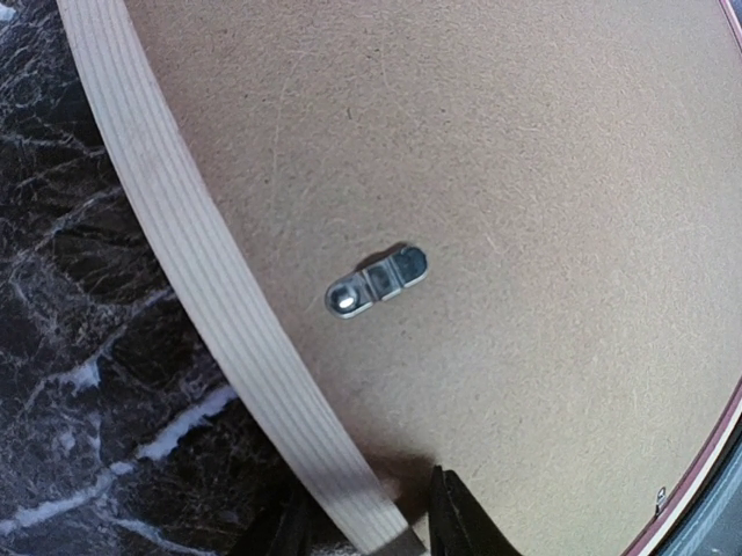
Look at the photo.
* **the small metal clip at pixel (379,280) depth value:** 9.4 cm
